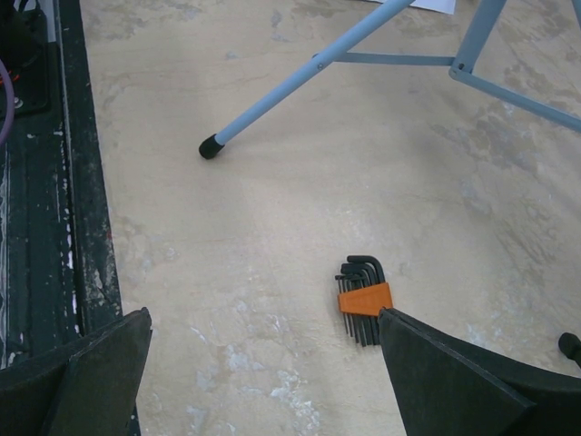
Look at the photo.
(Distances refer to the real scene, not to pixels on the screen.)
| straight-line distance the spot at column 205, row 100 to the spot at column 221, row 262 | 21.3cm |
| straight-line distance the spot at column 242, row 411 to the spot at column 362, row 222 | 20.3cm |
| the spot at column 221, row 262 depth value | 37.1cm |
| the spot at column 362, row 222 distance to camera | 39.3cm |
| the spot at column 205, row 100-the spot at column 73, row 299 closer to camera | The spot at column 73, row 299 |
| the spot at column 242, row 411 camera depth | 31.0cm |
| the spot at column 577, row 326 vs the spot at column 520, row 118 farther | The spot at column 520, row 118 |
